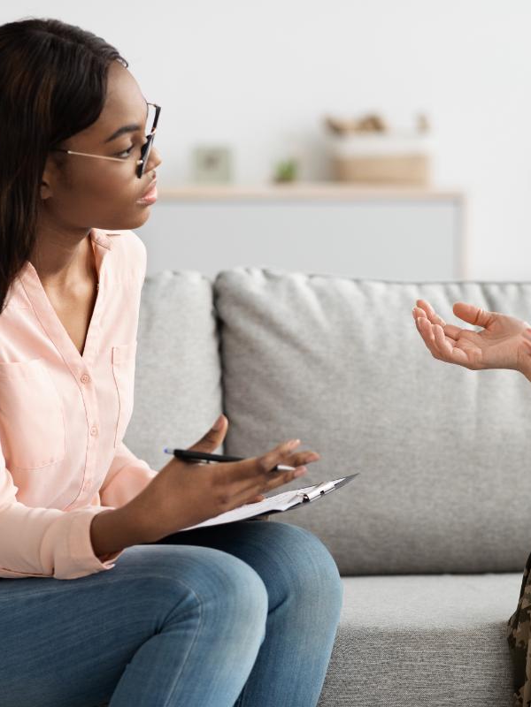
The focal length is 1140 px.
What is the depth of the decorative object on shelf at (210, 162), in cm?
445.3
